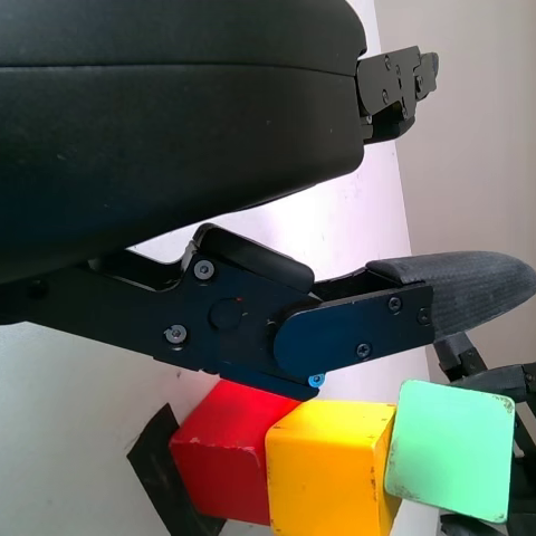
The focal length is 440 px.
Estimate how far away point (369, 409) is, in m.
0.186
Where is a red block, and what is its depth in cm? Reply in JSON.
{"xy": [219, 443], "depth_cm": 17.3}
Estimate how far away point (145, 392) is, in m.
0.179
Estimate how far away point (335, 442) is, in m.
0.163
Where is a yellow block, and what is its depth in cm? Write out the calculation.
Position in the image: (328, 449)
Opposite edges: (267, 467), (384, 467)
Span in pixels = 384 - 267 = 117 px
Physical span: about 4.6 cm
Distance from the camera = focal length * physical span / span in pixels = 440 * 4.6 / 117 = 17.3 cm
